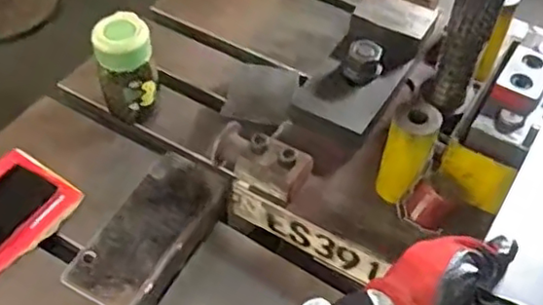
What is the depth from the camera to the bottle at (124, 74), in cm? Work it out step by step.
Edge pixels: (118, 11), (135, 124)
Actual span across the line of sight: about 14.1 cm
Apparent span = sqrt((135 - 118)^2 + (124 - 11)^2) = 114 px
Focal length: about 630 px
Depth = focal length * actual span / apparent span = 630 * 14.1 / 114 = 77.9 cm
